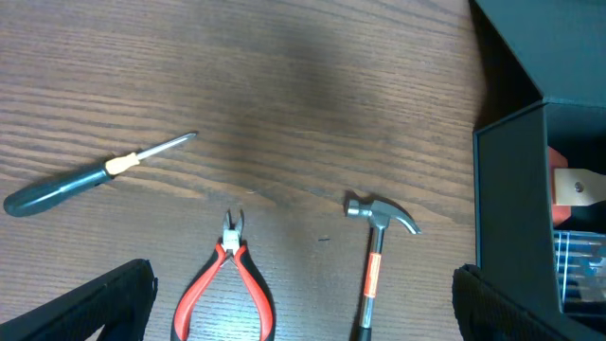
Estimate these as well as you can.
Would the tool's pointing direction hit within 5 centimeters of the pliers? (Y/N)
Answer:
N
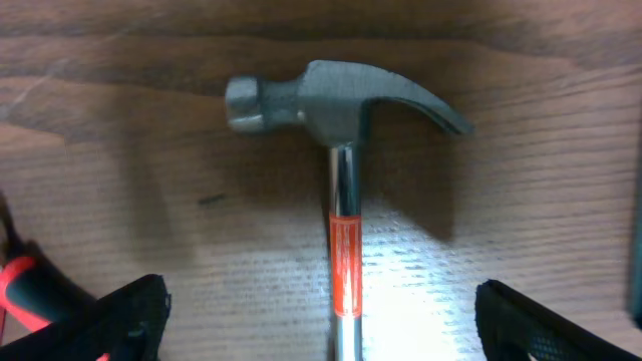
Would the tool's pointing direction hit within 3 centimeters of the hammer? (Y/N)
Answer:
N
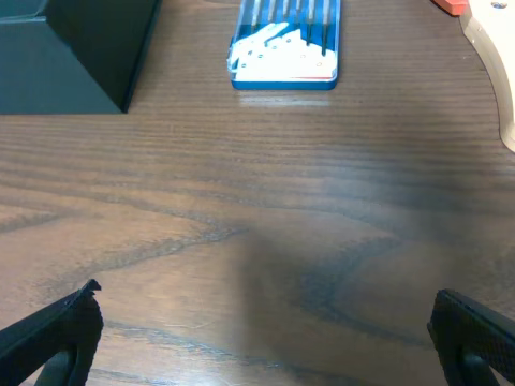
Would the tool's pointing direction hit within 5 centimeters of the screwdriver case @ (283, 52)? (Y/N)
Answer:
N
